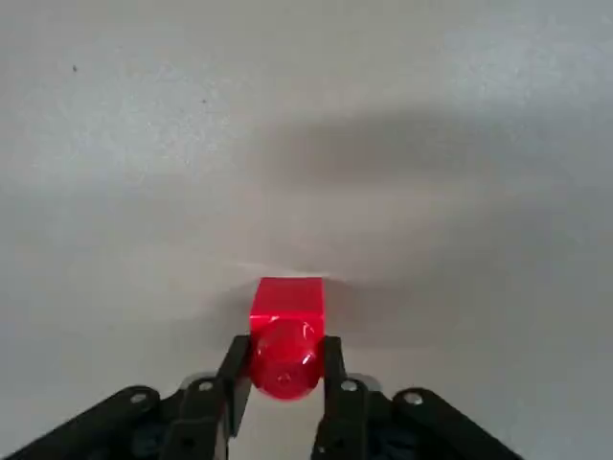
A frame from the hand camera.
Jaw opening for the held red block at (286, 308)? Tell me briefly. Maybe 2.7 centimetres.
